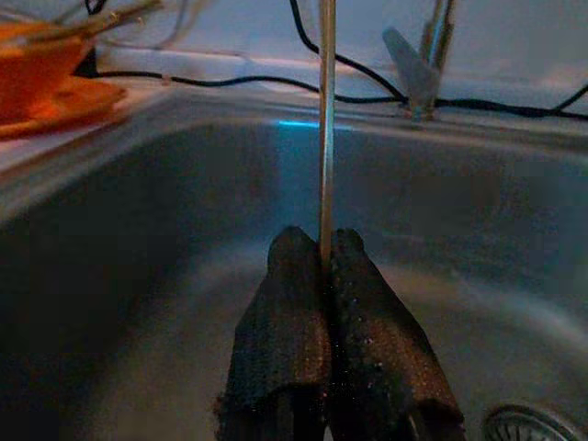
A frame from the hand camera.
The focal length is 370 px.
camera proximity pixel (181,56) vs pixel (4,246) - Pixel (4,246).
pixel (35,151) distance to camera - 26 cm.
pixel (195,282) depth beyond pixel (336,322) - 31 cm.
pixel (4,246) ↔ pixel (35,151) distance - 10 cm.
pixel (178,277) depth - 36 cm.
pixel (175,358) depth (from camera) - 32 cm.
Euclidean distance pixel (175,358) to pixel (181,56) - 35 cm.
